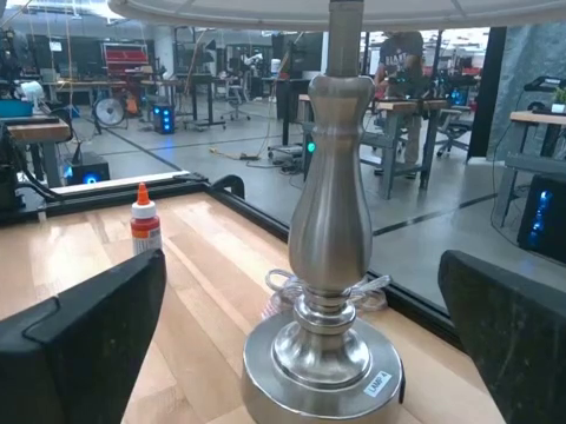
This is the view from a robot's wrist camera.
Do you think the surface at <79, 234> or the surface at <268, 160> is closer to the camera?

The surface at <79, 234>.

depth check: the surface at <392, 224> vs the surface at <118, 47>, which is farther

The surface at <118, 47>.

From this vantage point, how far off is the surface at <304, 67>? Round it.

Approximately 4.2 metres.

